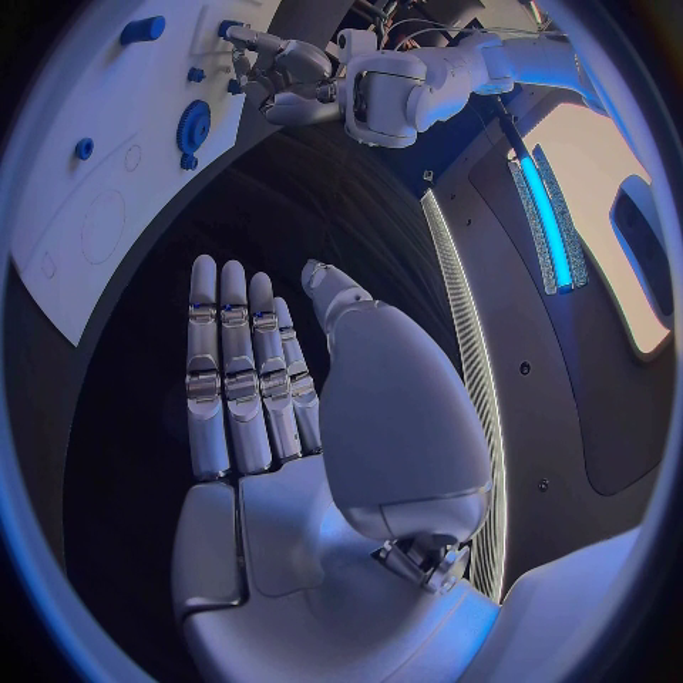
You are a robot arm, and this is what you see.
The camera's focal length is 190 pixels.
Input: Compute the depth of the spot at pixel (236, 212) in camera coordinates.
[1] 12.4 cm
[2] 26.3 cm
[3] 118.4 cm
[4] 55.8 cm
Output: 4
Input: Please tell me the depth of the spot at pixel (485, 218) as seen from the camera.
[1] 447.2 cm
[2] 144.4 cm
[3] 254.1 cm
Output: 2
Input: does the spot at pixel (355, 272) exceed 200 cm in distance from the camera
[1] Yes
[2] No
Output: 2
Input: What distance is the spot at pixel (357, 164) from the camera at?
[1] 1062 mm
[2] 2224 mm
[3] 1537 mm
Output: 3
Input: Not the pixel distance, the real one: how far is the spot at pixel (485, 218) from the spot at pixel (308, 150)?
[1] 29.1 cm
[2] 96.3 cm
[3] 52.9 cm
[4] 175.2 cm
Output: 4
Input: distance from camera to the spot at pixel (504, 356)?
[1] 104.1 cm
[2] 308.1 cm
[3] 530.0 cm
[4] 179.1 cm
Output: 1
